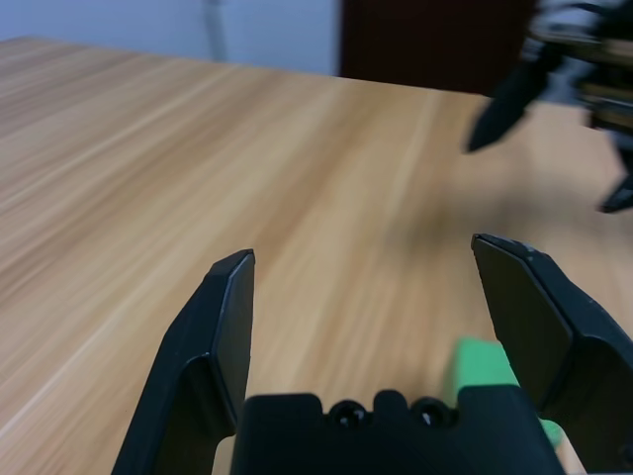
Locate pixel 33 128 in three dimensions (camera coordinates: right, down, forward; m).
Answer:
(-0.360, -0.139, 0.494)

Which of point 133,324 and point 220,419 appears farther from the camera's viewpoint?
point 133,324

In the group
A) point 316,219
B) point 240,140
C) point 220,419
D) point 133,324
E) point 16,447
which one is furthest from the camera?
point 240,140

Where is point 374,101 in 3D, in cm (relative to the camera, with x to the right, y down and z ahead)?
(8.5, -20.0, 57.3)

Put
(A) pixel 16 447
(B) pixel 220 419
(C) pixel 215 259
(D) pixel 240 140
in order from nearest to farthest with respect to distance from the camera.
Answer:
1. (B) pixel 220 419
2. (A) pixel 16 447
3. (C) pixel 215 259
4. (D) pixel 240 140

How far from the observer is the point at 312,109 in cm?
54.8

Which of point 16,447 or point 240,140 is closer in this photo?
point 16,447

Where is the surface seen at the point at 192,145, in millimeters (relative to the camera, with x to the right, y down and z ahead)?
(-148, -110, 468)

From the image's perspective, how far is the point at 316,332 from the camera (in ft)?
0.91

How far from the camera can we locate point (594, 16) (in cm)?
20.8

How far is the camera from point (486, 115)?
0.743ft

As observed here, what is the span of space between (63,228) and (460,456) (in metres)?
0.40

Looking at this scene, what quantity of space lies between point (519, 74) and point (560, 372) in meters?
0.21

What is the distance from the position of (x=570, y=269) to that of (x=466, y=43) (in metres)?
0.89

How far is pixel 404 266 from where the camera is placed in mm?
326

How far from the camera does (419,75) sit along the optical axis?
1.09 meters

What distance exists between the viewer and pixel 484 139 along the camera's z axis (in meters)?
0.23

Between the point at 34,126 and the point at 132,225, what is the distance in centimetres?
26.9

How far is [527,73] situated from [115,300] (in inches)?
12.59

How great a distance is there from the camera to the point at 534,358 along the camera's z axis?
0.293 ft

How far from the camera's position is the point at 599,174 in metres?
0.42

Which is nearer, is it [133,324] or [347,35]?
[133,324]

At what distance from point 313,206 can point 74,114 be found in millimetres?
378
